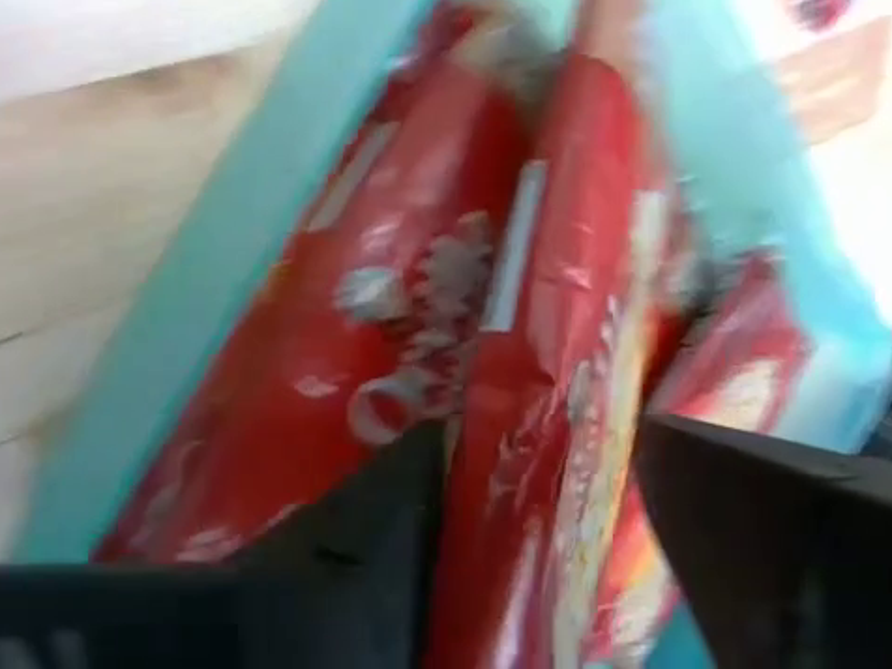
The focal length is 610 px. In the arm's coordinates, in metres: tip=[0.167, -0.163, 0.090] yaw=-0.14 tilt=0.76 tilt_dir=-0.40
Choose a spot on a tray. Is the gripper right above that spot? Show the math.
Tray: pixel (216, 313)
Where the gripper would land: (440, 379)
Offset right in the image ≈ -0.029 m
Offset up in the image ≈ 0.010 m
Image right, in the arm's axes = (cos(yaw), sin(yaw)) = (cos(-0.14), sin(-0.14)) = (0.990, -0.140)
Image up, in the arm's axes = (-sin(yaw), cos(yaw)) = (0.140, 0.990)
Move = offset right * image right + offset up * image up = -0.029 * (0.990, -0.140) + 0.010 * (0.140, 0.990) = (-0.027, 0.014) m
New position = tip + move = (0.167, -0.163) + (-0.027, 0.014) = (0.140, -0.149) m
Distance to move = sqrt((-0.027)^2 + 0.014^2) = 0.030 m
Lined up (within 0.02 m)? 0.030 >= 0.02, so no
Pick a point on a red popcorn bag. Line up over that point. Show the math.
Red popcorn bag: pixel (535, 371)
Where the gripper would land: (440, 379)
Offset right in the image ≈ -0.010 m (measured in the arm's xy plane; from this camera angle, the point appears right of the landing spot)
Offset up in the image ≈ 0.024 m
Image right, in the arm's axes = (cos(yaw), sin(yaw)) = (cos(-0.14), sin(-0.14)) = (0.990, -0.140)
Image up, in the arm's axes = (-sin(yaw), cos(yaw)) = (0.140, 0.990)
Move = offset right * image right + offset up * image up = -0.010 * (0.990, -0.140) + 0.024 * (0.140, 0.990) = (-0.007, 0.025) m
New position = tip + move = (0.167, -0.163) + (-0.007, 0.025) = (0.160, -0.138) m
Distance to move = sqrt((-0.007)^2 + 0.025^2) = 0.026 m
Lined up already (within 0.02 m)? 0.026 >= 0.02, so no
